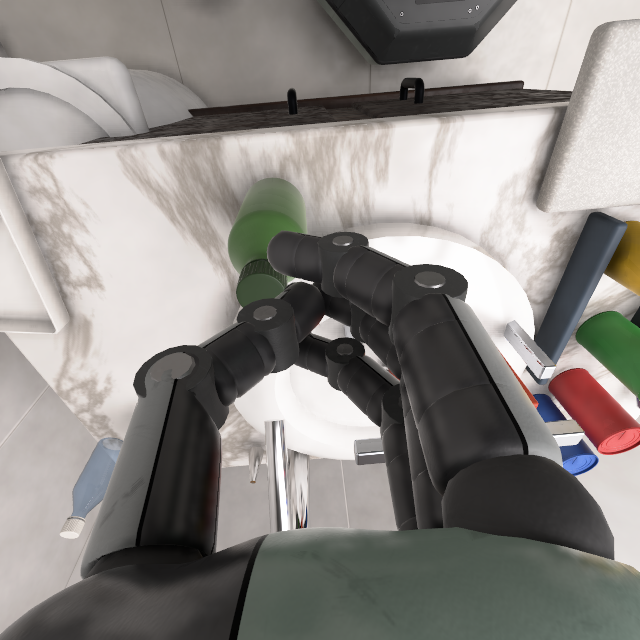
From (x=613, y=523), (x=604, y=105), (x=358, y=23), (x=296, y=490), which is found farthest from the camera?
(x=613, y=523)

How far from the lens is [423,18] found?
700 mm

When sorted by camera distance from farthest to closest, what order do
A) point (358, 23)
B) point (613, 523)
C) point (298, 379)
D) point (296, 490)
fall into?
point (613, 523), point (358, 23), point (296, 490), point (298, 379)

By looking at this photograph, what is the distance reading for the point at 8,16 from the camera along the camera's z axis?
2.757 feet

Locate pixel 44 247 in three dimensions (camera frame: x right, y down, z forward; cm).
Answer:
(-31.7, -8.3, 37.2)

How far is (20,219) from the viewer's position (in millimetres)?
341

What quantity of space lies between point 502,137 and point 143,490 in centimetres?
41.2

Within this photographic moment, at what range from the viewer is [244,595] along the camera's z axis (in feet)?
0.098

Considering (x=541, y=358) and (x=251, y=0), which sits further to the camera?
(x=251, y=0)

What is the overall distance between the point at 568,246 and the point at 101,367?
0.670 m

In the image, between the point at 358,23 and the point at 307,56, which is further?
the point at 307,56

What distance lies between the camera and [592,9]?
0.900 m

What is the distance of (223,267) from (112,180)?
140mm

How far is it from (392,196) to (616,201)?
243 millimetres

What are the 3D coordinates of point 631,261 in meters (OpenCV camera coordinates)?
(0.352, -0.066, 0.366)

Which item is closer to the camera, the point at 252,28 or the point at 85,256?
the point at 85,256

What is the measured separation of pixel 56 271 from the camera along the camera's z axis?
1.282 feet

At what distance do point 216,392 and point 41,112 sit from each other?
0.740 metres

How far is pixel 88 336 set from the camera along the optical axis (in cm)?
45.1

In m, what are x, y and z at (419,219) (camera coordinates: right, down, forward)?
(0.116, -0.118, 0.379)

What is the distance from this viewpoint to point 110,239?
371 mm

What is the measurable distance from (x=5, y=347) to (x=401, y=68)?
4.304 feet

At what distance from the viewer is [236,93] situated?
3.169 ft
